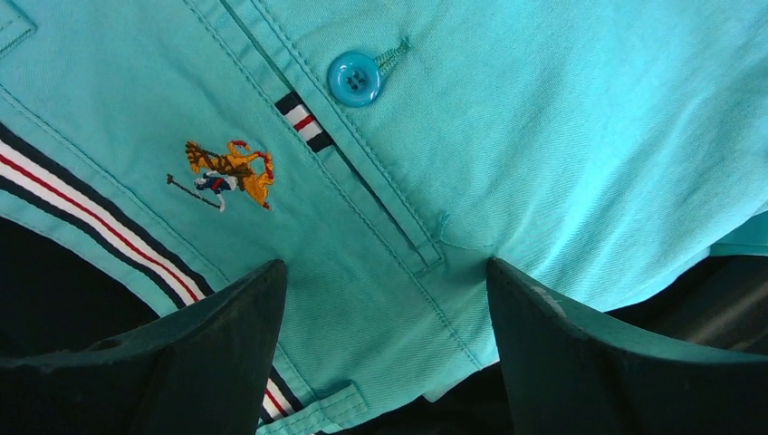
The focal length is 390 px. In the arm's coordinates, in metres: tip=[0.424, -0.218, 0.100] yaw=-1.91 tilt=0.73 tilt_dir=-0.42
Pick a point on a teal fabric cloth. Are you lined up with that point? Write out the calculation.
Teal fabric cloth: at (552, 149)
Spot straight below the gripper: (385, 267)
Offset right in the picture ≈ 0.056 m
Offset up in the picture ≈ 0.044 m
Picture right, in the arm's axes = (cos(yaw), sin(yaw)) = (cos(-1.91), sin(-1.91)) = (-0.333, -0.943)
Picture up, in the arm's axes = (-sin(yaw), cos(yaw)) = (0.943, -0.333)
Move = offset right × picture right + offset up × picture up = 0.056 × (-0.333, -0.943) + 0.044 × (0.943, -0.333) = (0.023, -0.067) m
Target = tip + move = (0.424, -0.218) + (0.023, -0.067) = (0.447, -0.285) m
Length of the move = √(0.023² + (-0.067)²) = 0.071 m
Lined up (within 0.02 m)? 0.071 ≥ 0.02, so no
